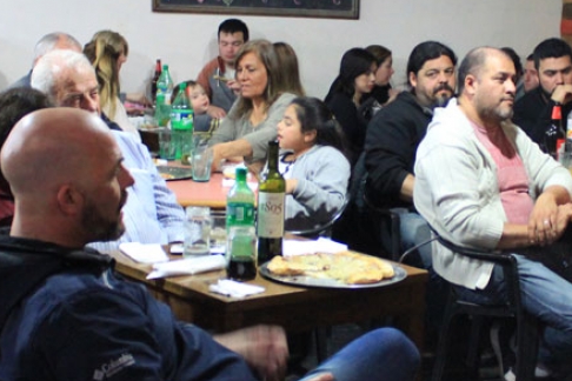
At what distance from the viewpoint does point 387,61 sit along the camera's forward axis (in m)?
7.16

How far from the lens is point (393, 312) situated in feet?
8.43

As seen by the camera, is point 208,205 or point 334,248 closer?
point 334,248

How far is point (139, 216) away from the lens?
323 centimetres

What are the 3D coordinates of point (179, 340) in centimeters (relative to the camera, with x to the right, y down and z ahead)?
(-20, 28, 204)

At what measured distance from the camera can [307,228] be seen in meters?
4.10

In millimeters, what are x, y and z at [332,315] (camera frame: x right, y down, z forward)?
(109, 293, 2497)

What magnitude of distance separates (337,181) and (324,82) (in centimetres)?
371

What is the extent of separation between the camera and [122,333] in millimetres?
1738

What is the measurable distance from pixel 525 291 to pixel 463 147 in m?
0.54

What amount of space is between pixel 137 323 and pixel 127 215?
142cm

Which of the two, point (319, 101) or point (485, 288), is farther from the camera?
point (319, 101)

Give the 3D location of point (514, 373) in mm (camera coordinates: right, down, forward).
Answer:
(848, 679, 3920)

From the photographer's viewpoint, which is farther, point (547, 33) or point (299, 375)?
point (547, 33)

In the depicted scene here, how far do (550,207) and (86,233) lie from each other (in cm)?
222

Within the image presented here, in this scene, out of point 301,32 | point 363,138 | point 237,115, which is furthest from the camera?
point 301,32

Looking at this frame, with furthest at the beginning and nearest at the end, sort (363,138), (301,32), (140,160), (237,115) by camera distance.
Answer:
(301,32) → (363,138) → (237,115) → (140,160)

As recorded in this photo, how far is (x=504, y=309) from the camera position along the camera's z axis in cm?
372

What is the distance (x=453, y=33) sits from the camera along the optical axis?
7.76m

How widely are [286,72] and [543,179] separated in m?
1.48

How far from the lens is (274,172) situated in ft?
9.13

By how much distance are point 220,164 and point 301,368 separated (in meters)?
0.96

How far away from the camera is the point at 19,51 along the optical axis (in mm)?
7560
